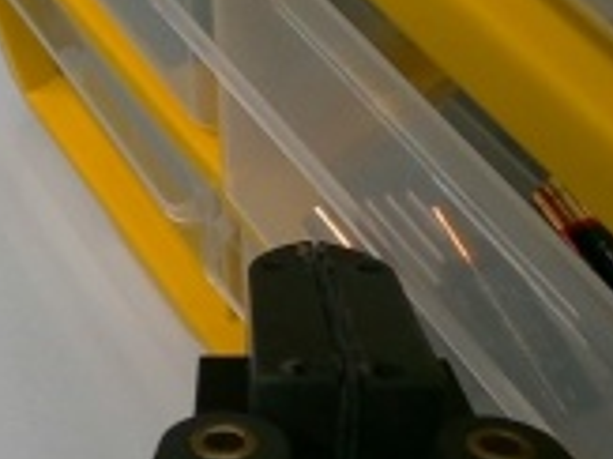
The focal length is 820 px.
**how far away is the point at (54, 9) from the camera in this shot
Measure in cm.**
22.3 centimetres

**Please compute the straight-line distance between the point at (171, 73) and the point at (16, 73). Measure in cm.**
13.6 centimetres

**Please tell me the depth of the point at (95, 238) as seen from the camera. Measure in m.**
0.308 metres

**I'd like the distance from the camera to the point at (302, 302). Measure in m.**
0.097 metres

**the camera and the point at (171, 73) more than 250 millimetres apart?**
No

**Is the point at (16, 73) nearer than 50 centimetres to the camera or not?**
Yes

